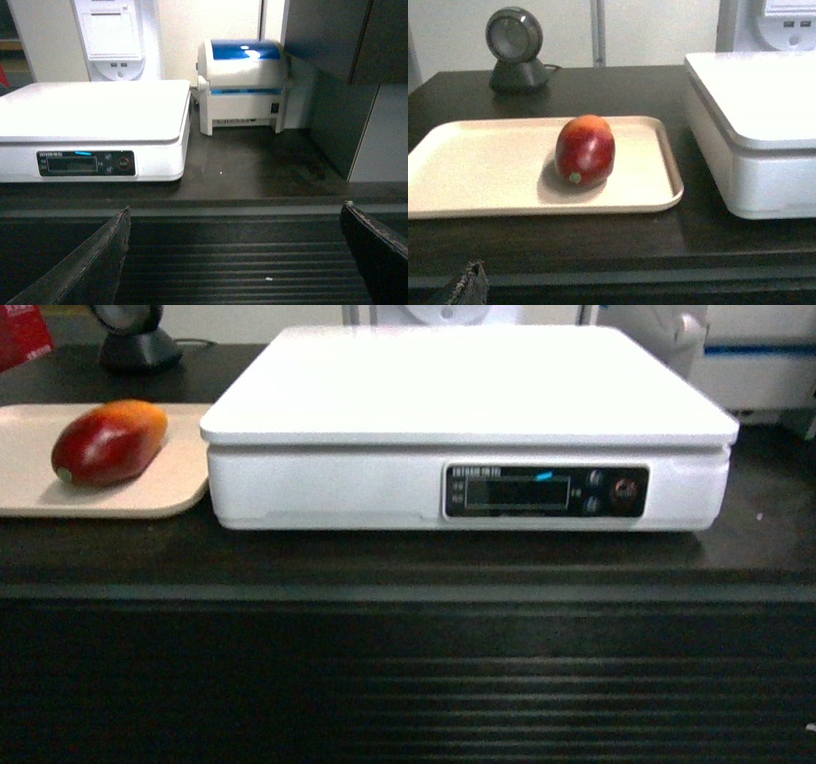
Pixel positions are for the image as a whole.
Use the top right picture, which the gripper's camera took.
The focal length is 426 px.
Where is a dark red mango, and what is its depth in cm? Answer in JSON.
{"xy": [585, 150], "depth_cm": 40.8}
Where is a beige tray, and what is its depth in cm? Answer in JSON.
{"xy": [463, 172], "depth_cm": 47.4}
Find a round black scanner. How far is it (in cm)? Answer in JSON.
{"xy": [517, 50], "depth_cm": 70.1}
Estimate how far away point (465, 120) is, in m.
0.618
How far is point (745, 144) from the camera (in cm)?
33.0
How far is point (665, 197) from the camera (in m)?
0.413
